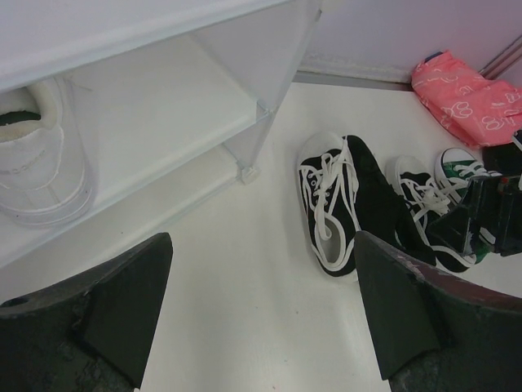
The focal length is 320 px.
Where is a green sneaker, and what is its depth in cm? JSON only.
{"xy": [455, 165], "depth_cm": 64.5}
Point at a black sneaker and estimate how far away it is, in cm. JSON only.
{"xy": [329, 184], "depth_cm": 47.9}
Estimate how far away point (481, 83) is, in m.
0.733
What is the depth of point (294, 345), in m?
0.445
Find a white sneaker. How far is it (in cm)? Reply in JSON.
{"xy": [46, 189], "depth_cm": 23.1}
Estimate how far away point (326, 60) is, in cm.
69.7
